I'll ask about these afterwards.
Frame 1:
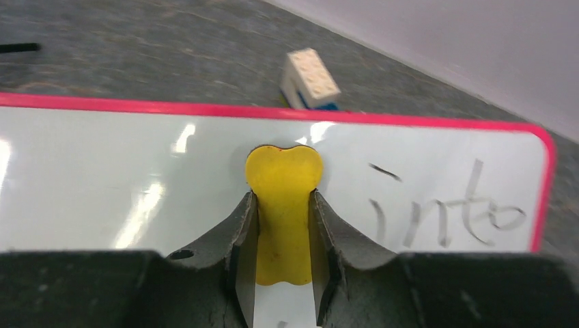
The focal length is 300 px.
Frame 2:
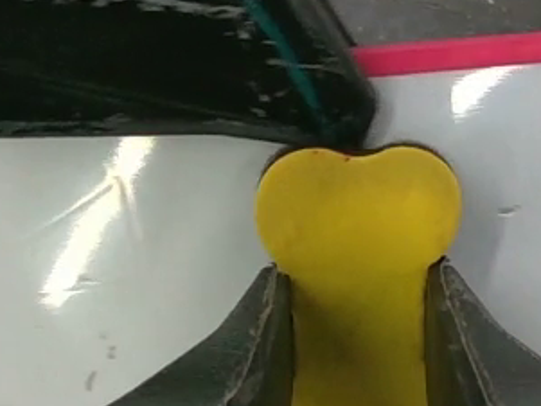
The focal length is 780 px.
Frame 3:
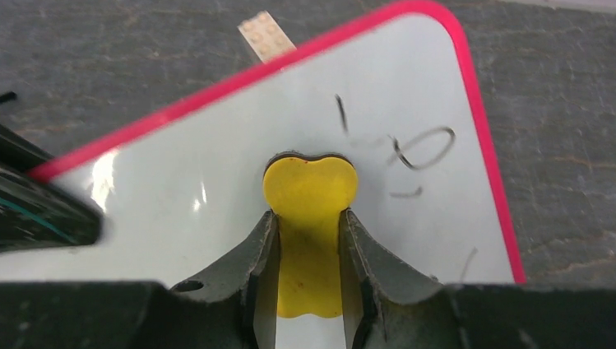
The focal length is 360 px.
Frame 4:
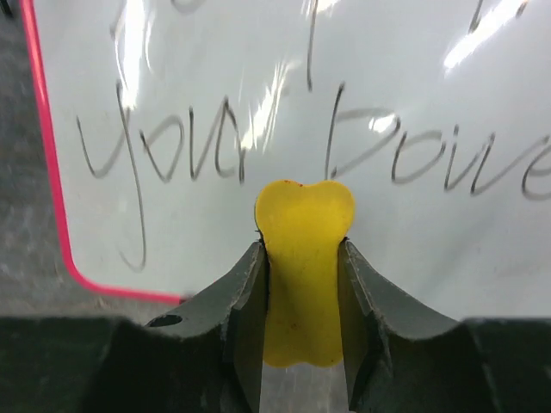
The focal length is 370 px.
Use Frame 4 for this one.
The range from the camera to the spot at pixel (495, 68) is 17.8 cm.
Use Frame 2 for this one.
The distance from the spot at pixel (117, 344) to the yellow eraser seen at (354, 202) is 6.4 cm.
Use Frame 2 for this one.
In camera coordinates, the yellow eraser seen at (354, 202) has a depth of 13.7 cm.
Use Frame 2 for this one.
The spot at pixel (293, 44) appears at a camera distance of 13.2 cm.
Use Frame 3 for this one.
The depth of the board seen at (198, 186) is 14.9 cm.
